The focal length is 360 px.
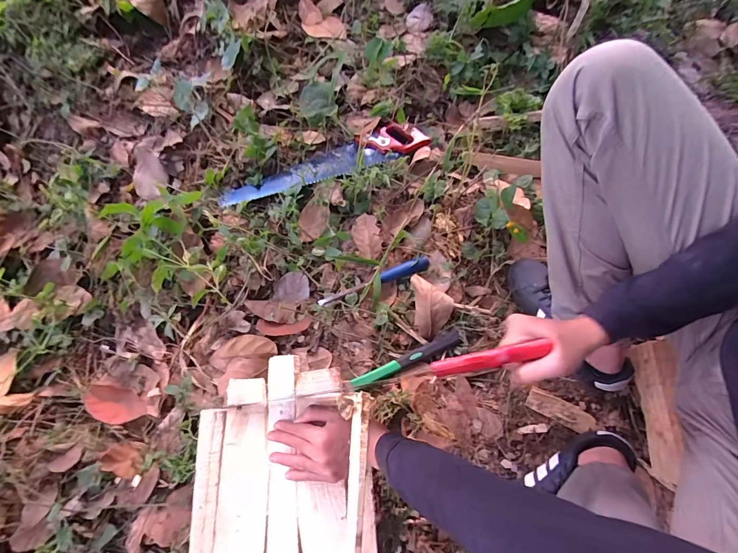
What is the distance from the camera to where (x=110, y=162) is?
819 mm

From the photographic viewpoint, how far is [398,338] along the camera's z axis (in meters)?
0.679

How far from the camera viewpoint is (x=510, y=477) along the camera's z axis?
59.3cm

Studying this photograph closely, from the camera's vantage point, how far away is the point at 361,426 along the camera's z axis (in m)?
0.344

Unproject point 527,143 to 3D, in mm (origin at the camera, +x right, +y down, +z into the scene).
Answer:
(345, -290, 787)

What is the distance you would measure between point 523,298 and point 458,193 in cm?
25.4

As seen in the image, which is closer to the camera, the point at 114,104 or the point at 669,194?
the point at 669,194

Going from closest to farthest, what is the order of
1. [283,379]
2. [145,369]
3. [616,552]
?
[616,552], [283,379], [145,369]

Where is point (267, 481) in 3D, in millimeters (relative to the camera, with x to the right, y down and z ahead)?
(-146, 297, 524)

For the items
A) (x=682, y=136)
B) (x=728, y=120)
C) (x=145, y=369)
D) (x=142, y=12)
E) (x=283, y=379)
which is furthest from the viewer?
(x=142, y=12)

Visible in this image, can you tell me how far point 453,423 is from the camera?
623 millimetres

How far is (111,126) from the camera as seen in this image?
34.12 inches

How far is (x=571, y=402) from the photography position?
64.1cm

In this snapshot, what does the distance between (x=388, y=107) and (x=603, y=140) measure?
0.439m

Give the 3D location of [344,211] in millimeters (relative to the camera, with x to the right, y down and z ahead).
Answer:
(-50, -133, 751)

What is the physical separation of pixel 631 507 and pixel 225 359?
2.065ft

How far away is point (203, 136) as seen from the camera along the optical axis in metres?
0.762

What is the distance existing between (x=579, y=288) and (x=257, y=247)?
0.544 meters

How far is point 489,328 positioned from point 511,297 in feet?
0.321

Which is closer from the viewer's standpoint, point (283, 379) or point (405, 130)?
point (283, 379)

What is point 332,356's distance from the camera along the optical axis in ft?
2.203

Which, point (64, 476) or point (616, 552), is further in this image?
point (64, 476)

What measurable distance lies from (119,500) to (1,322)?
41.0cm
